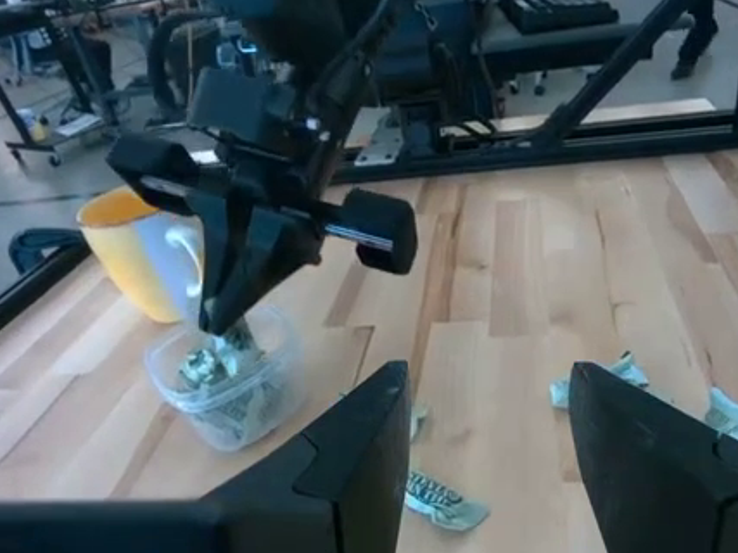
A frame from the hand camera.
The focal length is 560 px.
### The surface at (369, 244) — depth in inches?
Around 13.0 in.

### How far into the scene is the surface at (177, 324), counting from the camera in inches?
19.4 in.

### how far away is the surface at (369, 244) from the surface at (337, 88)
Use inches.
They're about 3.7 in apart.

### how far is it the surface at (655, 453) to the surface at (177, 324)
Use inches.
Around 18.5 in.

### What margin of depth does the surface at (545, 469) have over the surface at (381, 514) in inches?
8.2 in more distance.

